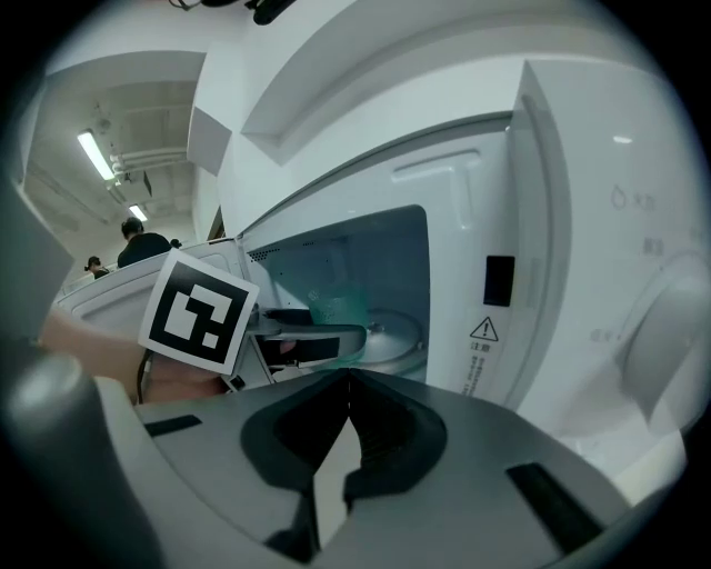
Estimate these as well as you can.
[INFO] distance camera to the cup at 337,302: 199 millimeters
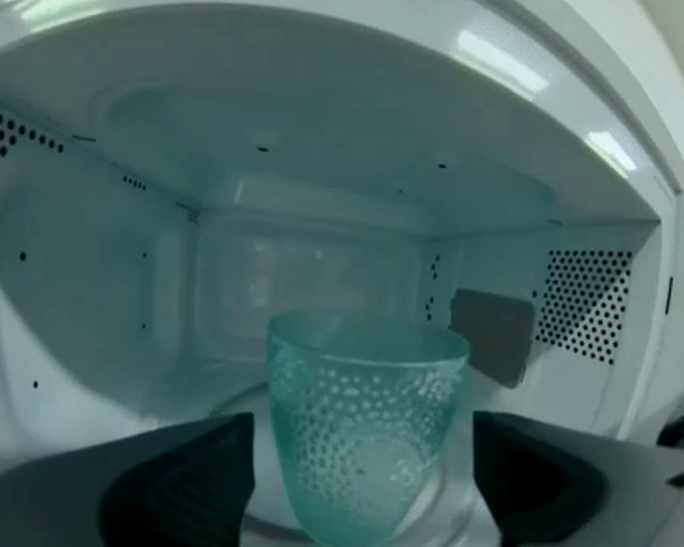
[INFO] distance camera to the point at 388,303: 302 millimeters
